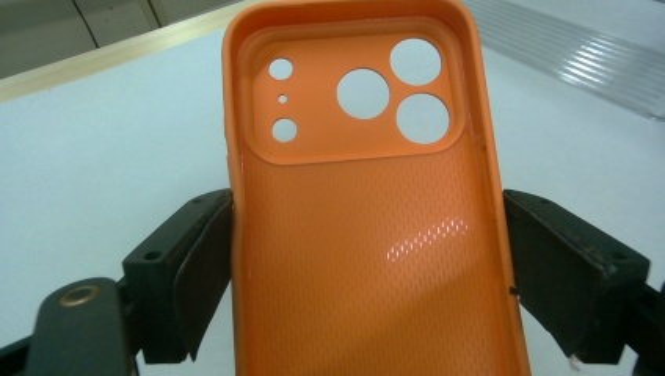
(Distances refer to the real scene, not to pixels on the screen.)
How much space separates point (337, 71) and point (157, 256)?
6.5 cm

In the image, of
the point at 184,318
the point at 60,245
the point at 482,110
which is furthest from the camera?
the point at 60,245

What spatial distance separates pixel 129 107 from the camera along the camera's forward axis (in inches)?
11.04

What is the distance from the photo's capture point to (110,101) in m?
0.287

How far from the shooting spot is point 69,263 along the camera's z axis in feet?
0.625

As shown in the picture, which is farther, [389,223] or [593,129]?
[593,129]

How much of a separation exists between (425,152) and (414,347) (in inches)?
1.95

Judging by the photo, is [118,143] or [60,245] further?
[118,143]

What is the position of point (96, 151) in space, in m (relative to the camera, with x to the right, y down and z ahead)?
(-0.173, -0.027, 0.249)

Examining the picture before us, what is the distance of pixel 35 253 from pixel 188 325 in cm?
19.5

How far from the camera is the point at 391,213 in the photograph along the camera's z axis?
89 millimetres

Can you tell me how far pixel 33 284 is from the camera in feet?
0.603

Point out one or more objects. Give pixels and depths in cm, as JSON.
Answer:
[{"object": "orange rubbery phone case", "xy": [369, 235], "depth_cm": 8.8}]

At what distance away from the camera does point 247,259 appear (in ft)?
0.282

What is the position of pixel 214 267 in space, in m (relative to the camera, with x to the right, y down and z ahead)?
(-0.027, 0.018, 0.077)

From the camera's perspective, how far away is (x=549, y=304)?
7.1 cm

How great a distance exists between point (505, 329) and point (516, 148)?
0.182 m

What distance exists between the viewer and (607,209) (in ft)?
0.652
